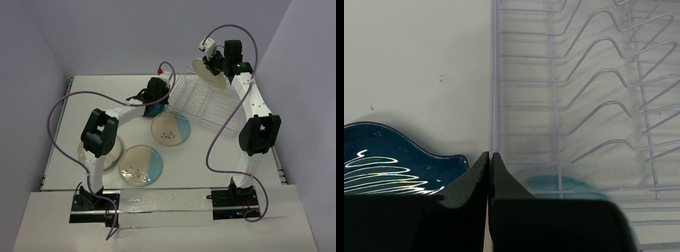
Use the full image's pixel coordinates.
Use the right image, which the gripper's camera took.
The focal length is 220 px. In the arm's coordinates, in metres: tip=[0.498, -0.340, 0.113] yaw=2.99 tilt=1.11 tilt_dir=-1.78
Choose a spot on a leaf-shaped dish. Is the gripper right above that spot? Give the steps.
Leaf-shaped dish: at (370, 162)
Going straight down, the gripper lands at: (485, 165)
Gap right in the image ≈ -0.111 m
Gap up in the image ≈ -0.001 m
Image right, in the arm's axes = (cos(yaw), sin(yaw)) = (cos(2.99), sin(2.99)) = (-0.989, 0.151)
Image up, in the arm's axes = (-sin(yaw), cos(yaw)) = (-0.151, -0.989)
Move = gap right × image right + gap up × image up = -0.111 × (-0.989, 0.151) + (-0.001) × (-0.151, -0.989) = (0.110, -0.016) m
Goal = tip + move = (0.498, -0.340) + (0.110, -0.016) = (0.608, -0.356) m
Distance to move = √(0.110² + (-0.016)²) = 0.111 m
Lined up (within 0.02 m)? 0.111 ≥ 0.02, so no
